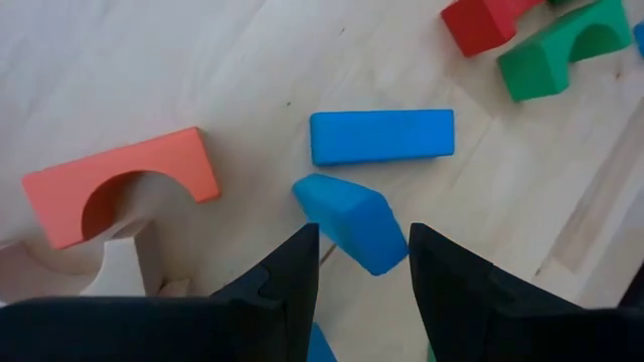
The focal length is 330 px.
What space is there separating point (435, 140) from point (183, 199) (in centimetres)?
12.8

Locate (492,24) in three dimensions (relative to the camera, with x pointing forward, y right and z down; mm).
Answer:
(159, 83, -79)

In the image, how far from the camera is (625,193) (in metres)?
0.236

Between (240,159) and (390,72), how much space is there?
9.1cm

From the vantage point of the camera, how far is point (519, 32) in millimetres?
194

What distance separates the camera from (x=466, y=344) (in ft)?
0.223

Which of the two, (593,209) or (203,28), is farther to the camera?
(593,209)

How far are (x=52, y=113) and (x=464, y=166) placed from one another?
207mm

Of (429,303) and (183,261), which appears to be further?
(183,261)

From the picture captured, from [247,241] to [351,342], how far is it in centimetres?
8.6

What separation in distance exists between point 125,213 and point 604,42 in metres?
0.269

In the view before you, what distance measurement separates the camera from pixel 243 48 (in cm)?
15.2

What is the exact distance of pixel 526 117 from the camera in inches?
7.98

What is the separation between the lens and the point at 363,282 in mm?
185

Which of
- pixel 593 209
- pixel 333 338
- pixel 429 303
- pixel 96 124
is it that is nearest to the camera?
pixel 429 303

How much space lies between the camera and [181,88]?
0.482ft

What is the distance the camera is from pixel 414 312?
7.74 inches

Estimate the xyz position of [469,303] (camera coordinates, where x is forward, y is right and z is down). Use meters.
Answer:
(0.066, 0.029, 0.024)

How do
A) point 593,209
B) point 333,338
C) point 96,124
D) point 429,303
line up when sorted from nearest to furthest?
point 429,303
point 96,124
point 333,338
point 593,209

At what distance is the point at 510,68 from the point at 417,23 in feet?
0.205

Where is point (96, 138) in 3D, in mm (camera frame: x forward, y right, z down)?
(140, -99, -20)

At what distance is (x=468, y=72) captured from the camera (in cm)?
18.7

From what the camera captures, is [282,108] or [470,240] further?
[470,240]
